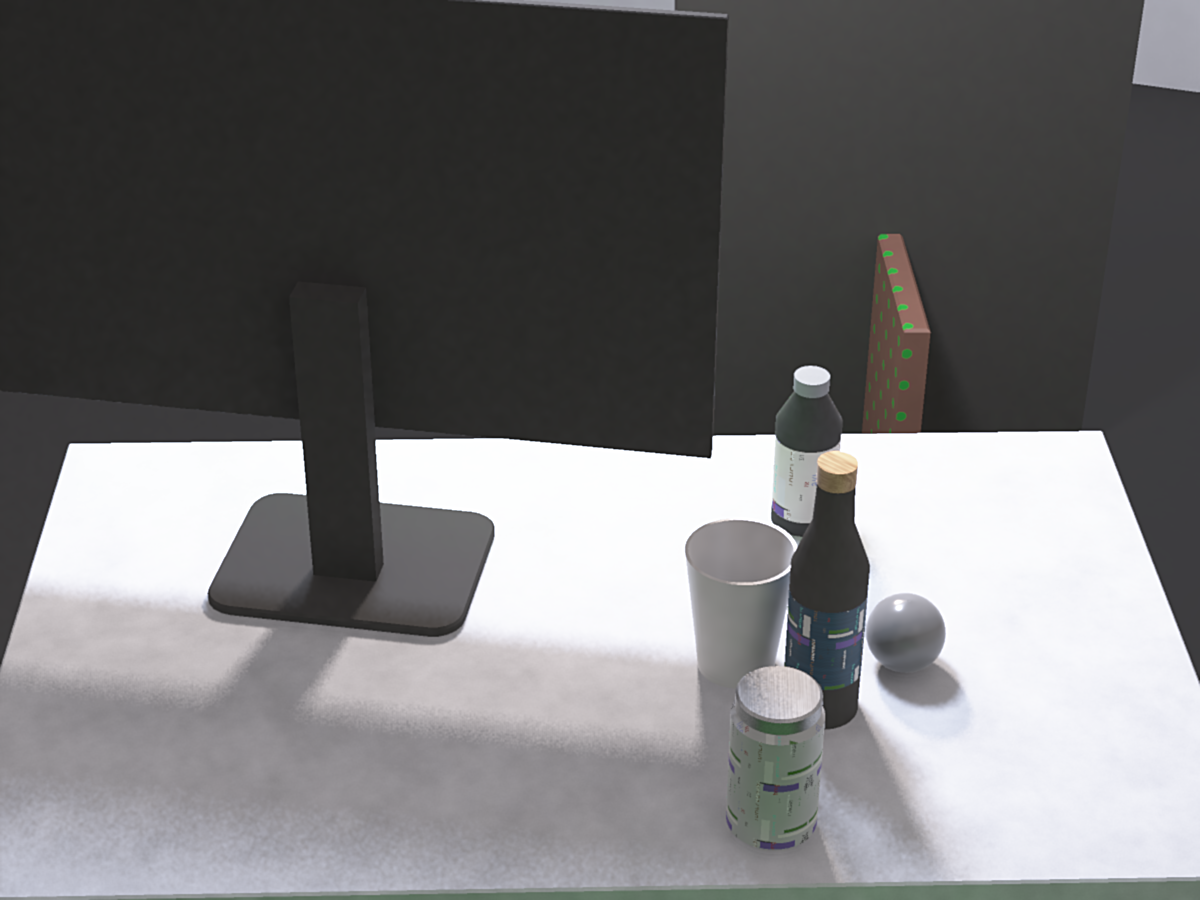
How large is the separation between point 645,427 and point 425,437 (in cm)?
175.6

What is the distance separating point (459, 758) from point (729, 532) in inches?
11.02

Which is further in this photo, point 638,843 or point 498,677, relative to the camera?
point 498,677

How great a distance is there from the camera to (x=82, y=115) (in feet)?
5.584

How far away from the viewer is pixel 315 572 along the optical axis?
1.879 metres

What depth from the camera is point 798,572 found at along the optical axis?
5.474 feet

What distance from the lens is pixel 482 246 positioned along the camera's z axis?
170.7 centimetres

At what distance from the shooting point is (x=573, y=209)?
1.676 meters

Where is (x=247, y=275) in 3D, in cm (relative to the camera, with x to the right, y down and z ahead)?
(-27.8, -13.8, 175.7)

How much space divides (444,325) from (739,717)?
0.404 metres

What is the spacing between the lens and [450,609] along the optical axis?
1842mm

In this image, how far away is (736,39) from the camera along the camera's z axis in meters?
3.079

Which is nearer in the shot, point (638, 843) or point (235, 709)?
point (638, 843)

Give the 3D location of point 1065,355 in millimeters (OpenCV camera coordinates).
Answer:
(706, -143, 3380)

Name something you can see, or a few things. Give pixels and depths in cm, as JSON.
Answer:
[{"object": "bottle", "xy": [830, 592], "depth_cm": 165.9}, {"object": "cup", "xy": [734, 609], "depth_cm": 171.8}]

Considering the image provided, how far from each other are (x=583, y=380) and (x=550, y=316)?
2.43 inches

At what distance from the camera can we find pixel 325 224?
1.720 m

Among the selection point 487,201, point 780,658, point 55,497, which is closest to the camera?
point 487,201
